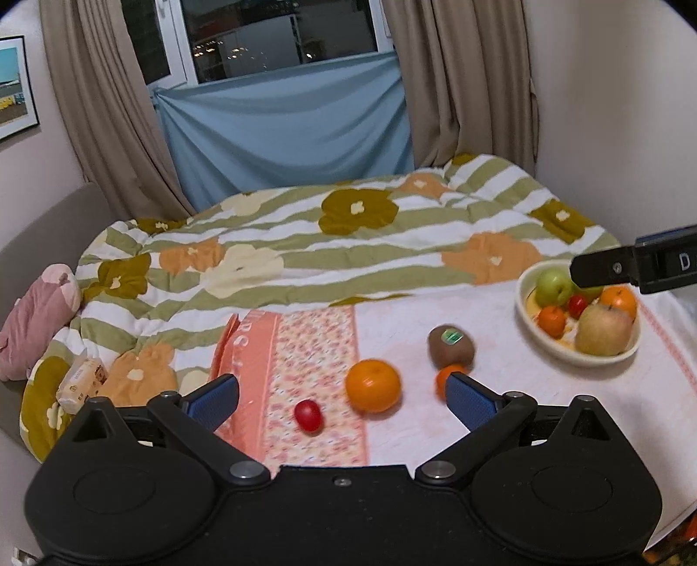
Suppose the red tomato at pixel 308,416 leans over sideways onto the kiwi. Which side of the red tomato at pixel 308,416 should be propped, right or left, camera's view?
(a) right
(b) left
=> a
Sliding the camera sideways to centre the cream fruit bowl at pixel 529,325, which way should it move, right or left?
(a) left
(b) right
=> b
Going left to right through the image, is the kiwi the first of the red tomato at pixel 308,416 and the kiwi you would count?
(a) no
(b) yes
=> a
